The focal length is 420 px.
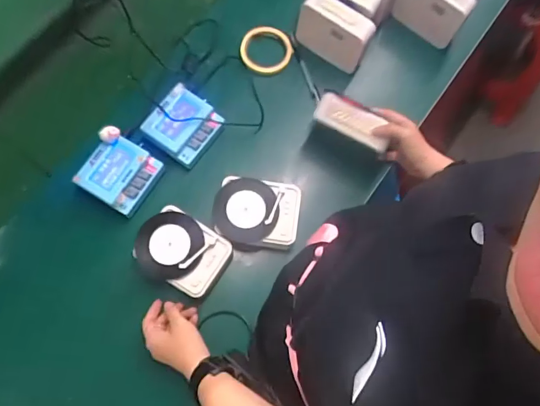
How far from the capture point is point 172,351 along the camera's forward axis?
1.892ft

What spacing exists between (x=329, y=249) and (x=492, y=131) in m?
1.293

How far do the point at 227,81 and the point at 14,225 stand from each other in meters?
0.449

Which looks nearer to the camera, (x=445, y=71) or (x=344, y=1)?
(x=344, y=1)

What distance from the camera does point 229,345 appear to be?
24.30 inches

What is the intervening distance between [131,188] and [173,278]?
16.2 centimetres

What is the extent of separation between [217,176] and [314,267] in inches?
12.25

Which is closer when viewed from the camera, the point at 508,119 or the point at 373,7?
the point at 373,7

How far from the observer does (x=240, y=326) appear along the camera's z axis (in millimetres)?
633

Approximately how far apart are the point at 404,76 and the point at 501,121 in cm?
84.0

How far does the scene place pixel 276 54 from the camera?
799 millimetres

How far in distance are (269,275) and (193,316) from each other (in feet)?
0.433

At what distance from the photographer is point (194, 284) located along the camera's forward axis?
2.008 feet

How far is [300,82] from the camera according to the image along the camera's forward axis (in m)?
0.763

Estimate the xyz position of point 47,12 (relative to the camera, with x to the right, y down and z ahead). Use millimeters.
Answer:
(-401, -343, 757)

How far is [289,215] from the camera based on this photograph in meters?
0.652

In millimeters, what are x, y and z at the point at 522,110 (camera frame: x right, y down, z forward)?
(874, -320, 1456)

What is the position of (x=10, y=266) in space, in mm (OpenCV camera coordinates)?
(-453, 110, 733)

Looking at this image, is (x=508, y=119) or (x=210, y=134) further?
(x=508, y=119)

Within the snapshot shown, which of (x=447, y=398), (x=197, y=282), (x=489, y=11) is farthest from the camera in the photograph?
(x=489, y=11)

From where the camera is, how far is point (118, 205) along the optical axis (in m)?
0.649

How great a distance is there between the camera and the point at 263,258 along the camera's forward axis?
0.674m

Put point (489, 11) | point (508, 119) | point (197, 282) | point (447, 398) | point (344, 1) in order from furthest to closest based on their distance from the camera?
1. point (508, 119)
2. point (489, 11)
3. point (344, 1)
4. point (197, 282)
5. point (447, 398)
